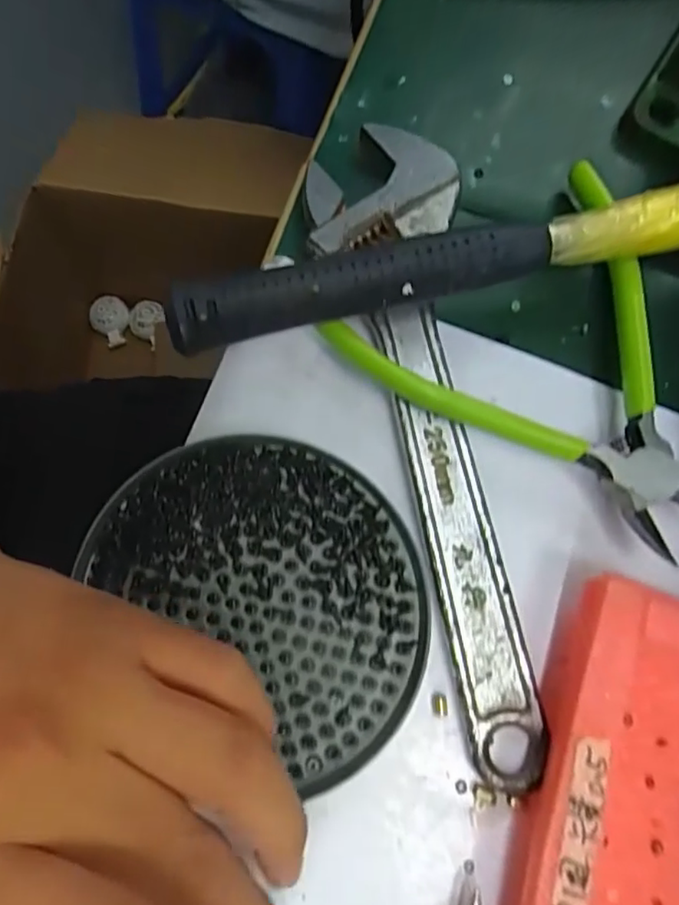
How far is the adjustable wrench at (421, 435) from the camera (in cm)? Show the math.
Opposite edges: (381, 125), (482, 780)
Physical span across the line of sight ~ 23.5 cm
Span in the image = sqrt((482 - 381)**2 + (780 - 125)**2) = 663 px
Focal length ~ 600 px
Depth = focal length * physical span / span in the image = 600 * 23.5 / 663 = 21.3 cm
